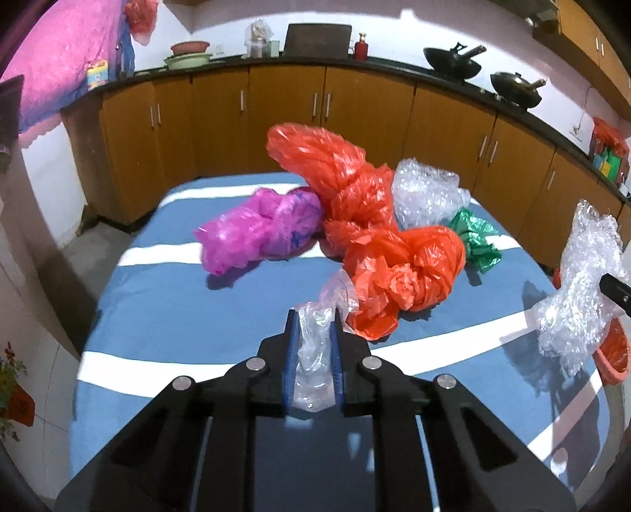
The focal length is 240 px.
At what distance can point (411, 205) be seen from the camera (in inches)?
10.71

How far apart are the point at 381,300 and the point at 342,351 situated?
0.251ft

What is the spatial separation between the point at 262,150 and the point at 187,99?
0.561m

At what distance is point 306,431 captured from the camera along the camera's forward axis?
4.67 inches

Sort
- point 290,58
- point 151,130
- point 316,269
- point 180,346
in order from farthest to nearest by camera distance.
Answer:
point 151,130
point 290,58
point 316,269
point 180,346

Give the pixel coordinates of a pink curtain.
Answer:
(59, 71)

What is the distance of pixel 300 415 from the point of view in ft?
0.417

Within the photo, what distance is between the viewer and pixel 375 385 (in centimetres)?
6.9

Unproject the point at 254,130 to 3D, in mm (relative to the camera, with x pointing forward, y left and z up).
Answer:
(1079, 306, 632)

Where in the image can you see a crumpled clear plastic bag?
(313,354)

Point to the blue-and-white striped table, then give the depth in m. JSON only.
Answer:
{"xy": [178, 307], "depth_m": 0.176}

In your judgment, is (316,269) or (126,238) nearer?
(316,269)

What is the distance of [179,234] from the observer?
0.245 metres

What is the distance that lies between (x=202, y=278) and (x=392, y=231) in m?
0.173

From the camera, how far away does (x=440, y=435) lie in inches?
1.91

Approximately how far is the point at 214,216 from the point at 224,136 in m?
1.109

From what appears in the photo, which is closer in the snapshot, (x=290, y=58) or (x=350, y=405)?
(x=350, y=405)

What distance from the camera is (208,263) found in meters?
0.173

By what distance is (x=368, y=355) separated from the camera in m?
0.085

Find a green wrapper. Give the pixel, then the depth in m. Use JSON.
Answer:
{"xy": [473, 236], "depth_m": 0.235}

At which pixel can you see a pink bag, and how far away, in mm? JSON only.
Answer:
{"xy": [264, 228], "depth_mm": 207}

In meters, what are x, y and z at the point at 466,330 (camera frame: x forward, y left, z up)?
(0.180, -0.136, -0.067)
